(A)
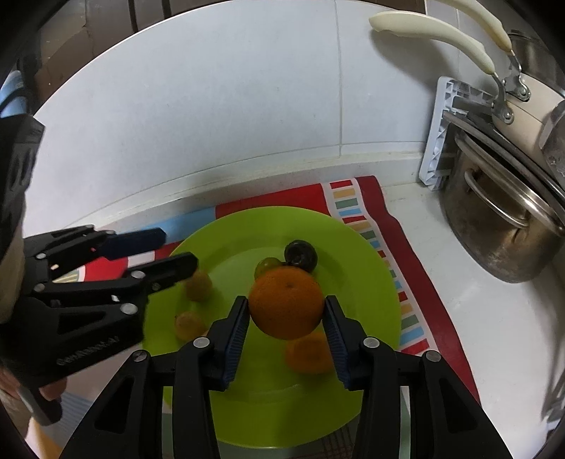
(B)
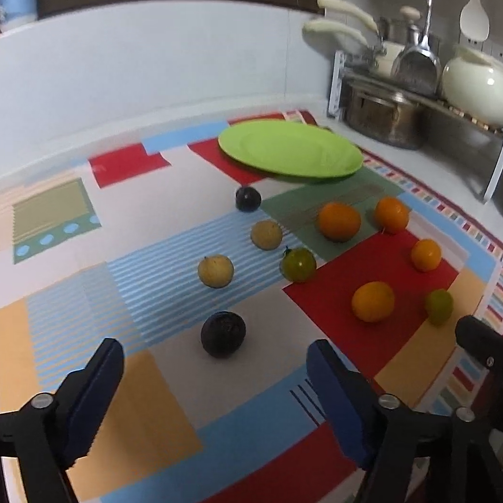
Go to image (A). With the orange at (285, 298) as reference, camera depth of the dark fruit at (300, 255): farther.
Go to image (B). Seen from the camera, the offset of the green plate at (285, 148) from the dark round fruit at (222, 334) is 4.2 inches to the right, 8.9 inches up and 9.6 inches forward.
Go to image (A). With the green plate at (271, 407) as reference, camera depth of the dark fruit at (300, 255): farther.
